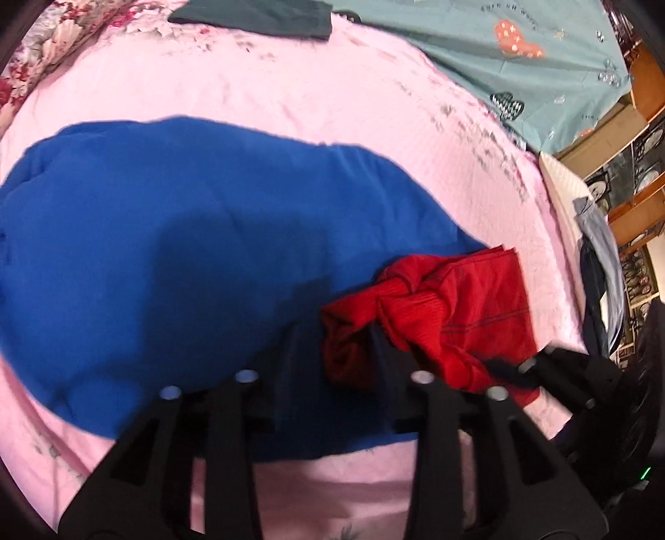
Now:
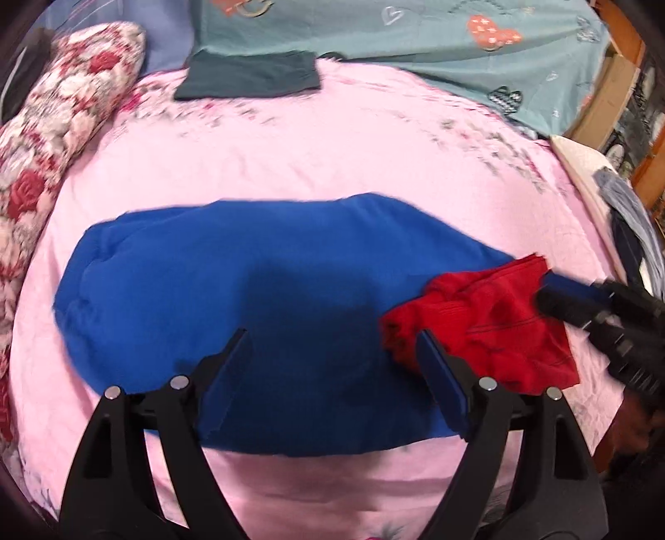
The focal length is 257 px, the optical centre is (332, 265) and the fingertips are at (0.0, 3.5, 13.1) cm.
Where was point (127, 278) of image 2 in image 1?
[47, 202]
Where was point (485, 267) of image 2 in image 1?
[456, 252]
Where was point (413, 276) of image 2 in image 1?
[382, 248]
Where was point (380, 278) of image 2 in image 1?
[345, 242]
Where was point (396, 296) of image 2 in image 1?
[357, 271]
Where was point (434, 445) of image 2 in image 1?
[398, 447]
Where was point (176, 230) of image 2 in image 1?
[117, 146]
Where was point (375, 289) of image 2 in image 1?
[337, 256]
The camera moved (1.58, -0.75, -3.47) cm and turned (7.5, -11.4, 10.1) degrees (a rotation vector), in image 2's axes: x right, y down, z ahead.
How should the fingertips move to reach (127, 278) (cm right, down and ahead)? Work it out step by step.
In image 1: (47, 202)
Lens distortion: too large to triangulate
Estimated depth ≈ 12.3 cm
Right of the camera ≈ -12.9 cm
Down from the camera ≈ 0.8 cm
From the fingertips = (right, down, depth) - fingertips = (-12.9, 0.8, 12.3) - (0.0, 3.5, 13.1) = (-12.9, -2.7, -0.8) cm
Between the fingers? no
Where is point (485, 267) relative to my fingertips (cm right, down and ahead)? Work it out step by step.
In image 1: (456, 252)
Lens distortion: too large to triangulate
Estimated depth ≈ 21.5 cm
Right of the camera ≈ 14.7 cm
Down from the camera ≈ 0.2 cm
From the fingertips = (right, down, depth) - fingertips = (14.7, 0.2, 21.5) - (0.0, 3.5, 13.1) = (14.7, -3.3, 8.4) cm
Between the fingers? no
